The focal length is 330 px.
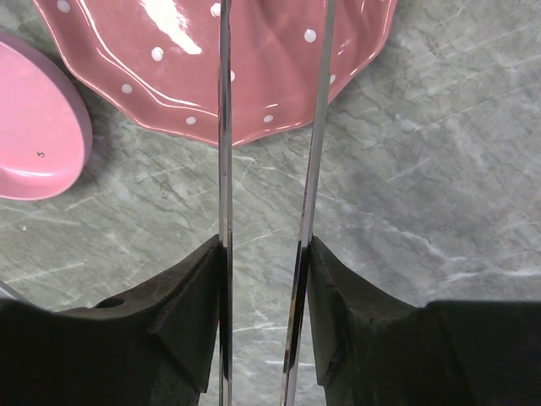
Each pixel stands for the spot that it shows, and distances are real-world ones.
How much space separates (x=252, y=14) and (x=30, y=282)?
0.303 meters

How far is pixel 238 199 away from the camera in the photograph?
237 mm

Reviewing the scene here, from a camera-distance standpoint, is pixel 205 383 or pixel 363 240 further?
pixel 363 240

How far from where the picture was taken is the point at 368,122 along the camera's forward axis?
0.667 feet

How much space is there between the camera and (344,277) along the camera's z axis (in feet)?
0.312

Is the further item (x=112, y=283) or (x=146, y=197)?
(x=112, y=283)

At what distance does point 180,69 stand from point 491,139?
0.190m

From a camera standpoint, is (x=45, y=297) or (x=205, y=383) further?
(x=45, y=297)

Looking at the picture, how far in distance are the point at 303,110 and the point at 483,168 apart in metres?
0.122

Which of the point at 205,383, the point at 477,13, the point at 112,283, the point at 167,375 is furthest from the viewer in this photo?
the point at 112,283

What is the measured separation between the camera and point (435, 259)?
0.787 ft

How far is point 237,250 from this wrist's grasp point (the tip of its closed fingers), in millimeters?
113

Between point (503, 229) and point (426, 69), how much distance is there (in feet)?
0.401

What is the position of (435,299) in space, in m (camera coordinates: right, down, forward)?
(0.127, 0.078, 0.264)

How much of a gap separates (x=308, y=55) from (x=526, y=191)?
0.535 feet

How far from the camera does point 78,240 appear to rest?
272mm

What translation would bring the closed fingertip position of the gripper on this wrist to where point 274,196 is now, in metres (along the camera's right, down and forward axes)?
(0.003, -0.022, 0.084)

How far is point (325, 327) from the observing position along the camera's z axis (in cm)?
7.3

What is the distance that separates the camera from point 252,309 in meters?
0.282

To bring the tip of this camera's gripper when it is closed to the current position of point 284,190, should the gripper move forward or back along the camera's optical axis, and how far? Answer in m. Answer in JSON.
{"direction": "forward", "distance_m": 0.081}

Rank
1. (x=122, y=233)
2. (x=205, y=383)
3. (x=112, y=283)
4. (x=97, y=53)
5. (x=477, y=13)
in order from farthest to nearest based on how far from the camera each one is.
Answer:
(x=112, y=283) > (x=122, y=233) > (x=97, y=53) > (x=477, y=13) > (x=205, y=383)

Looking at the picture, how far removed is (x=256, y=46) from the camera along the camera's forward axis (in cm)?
18.2

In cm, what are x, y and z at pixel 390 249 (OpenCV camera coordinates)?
(8.3, 3.5, 24.1)

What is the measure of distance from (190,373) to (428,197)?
18.9 cm

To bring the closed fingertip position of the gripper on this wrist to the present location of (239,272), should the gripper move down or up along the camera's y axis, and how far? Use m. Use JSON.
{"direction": "down", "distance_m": 0.039}

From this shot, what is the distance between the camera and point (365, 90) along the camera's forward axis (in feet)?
0.641

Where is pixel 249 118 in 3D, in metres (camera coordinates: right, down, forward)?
(-0.016, -0.048, 0.196)
